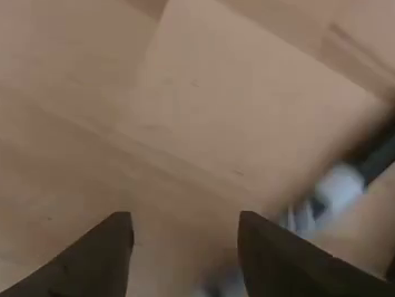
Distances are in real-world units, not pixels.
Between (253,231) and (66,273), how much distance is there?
0.165 feet

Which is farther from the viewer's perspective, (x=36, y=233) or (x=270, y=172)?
(x=270, y=172)

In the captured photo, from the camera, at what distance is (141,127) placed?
0.096 meters

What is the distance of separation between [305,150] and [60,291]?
83mm

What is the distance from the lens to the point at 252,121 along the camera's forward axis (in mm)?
107

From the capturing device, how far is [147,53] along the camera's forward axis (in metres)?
0.094

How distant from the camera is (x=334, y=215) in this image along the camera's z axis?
0.119 m

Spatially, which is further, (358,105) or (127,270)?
(358,105)

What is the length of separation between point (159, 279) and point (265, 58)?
0.070 metres

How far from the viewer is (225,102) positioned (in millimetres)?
103

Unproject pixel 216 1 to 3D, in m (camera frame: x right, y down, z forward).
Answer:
(0.005, -0.039, 0.099)

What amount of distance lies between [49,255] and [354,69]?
10.4 cm

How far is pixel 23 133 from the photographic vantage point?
8.5 centimetres

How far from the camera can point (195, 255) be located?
10.5cm

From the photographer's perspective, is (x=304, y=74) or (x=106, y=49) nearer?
(x=106, y=49)

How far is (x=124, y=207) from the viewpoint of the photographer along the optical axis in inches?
3.80

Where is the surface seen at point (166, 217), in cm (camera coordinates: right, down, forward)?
(-0.9, 1.9, 10.1)

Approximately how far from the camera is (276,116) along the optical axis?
0.109 metres

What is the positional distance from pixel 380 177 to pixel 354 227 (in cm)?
1.8

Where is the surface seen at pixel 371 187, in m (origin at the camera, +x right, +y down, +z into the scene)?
(0.055, 0.013, 0.123)
